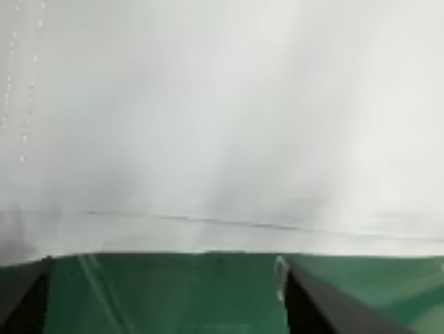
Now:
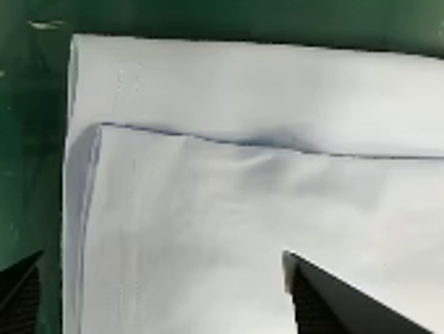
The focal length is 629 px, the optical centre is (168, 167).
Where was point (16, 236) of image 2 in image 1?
out of view
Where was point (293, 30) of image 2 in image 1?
out of view
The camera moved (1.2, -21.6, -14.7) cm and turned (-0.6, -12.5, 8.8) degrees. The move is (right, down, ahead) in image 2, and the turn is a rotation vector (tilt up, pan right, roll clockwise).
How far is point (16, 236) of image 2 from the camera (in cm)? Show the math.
In image 1: out of view, so can't triangulate
Depth by eye ~ 24.1 cm
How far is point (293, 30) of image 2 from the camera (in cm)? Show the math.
In image 1: out of view, so can't triangulate
Depth by eye ~ 23.9 cm
